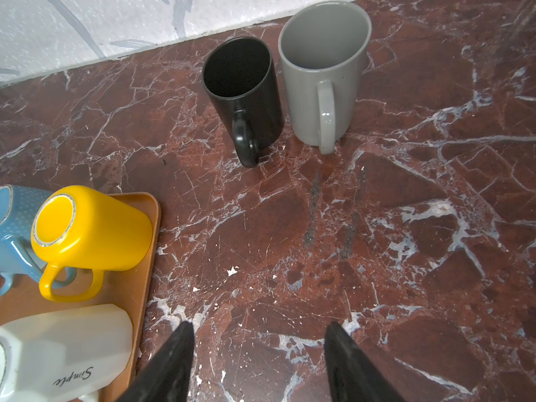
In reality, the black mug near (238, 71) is 70 mm wide.
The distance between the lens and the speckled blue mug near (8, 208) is 241 mm.
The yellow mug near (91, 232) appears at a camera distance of 227 mm.
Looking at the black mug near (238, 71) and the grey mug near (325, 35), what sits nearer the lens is the grey mug.
